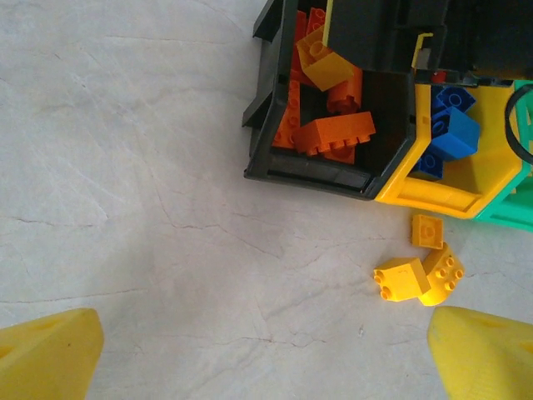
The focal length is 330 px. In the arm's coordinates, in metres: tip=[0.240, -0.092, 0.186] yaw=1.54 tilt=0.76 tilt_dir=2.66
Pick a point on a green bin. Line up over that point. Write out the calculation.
Green bin: pixel (512, 214)
Going straight down, the gripper lands at: (176, 293)
Offset right in the picture: about 0.333 m
Offset up in the picture: about 0.071 m
Picture right, in the arm's axes = (cos(yaw), sin(yaw)) = (cos(1.54), sin(1.54)) = (0.031, 1.000)
Picture up, in the arm's axes = (-sin(yaw), cos(yaw)) = (-1.000, 0.031)
Move = offset right * picture right + offset up * picture up = 0.333 * (0.031, 1.000) + 0.071 * (-1.000, 0.031) = (-0.061, 0.335) m
Goal = tip + move = (0.240, -0.092) + (-0.061, 0.335) = (0.179, 0.243) m
Length of the move = sqrt((-0.061)^2 + 0.335^2) = 0.341 m
Lined up before the move (within 0.02 m)? 0.341 >= 0.02, so no
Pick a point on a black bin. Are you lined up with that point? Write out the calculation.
Black bin: pixel (303, 171)
Going straight down, the gripper lands at: (176, 293)
Offset right in the picture: about 0.089 m
Offset up in the picture: about 0.093 m
Picture right, in the arm's axes = (cos(yaw), sin(yaw)) = (cos(1.54), sin(1.54)) = (0.031, 1.000)
Picture up, in the arm's axes = (-sin(yaw), cos(yaw)) = (-1.000, 0.031)
Move = offset right * picture right + offset up * picture up = 0.089 * (0.031, 1.000) + 0.093 * (-1.000, 0.031) = (-0.090, 0.092) m
Goal = tip + move = (0.240, -0.092) + (-0.090, 0.092) = (0.150, 0.000) m
Length of the move = sqrt((-0.090)^2 + 0.092^2) = 0.129 m
Lined up (within 0.02 m)? 0.129 >= 0.02, so no
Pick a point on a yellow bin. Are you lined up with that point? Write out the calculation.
Yellow bin: pixel (432, 197)
Going straight down, the gripper lands at: (176, 293)
Offset right in the picture: about 0.220 m
Offset up in the picture: about 0.081 m
Picture right, in the arm's axes = (cos(yaw), sin(yaw)) = (cos(1.54), sin(1.54)) = (0.031, 1.000)
Picture up, in the arm's axes = (-sin(yaw), cos(yaw)) = (-1.000, 0.031)
Move = offset right * picture right + offset up * picture up = 0.220 * (0.031, 1.000) + 0.081 * (-1.000, 0.031) = (-0.074, 0.223) m
Goal = tip + move = (0.240, -0.092) + (-0.074, 0.223) = (0.166, 0.131) m
Length of the move = sqrt((-0.074)^2 + 0.223^2) = 0.235 m
Lined up (within 0.02 m)? 0.235 >= 0.02, so no
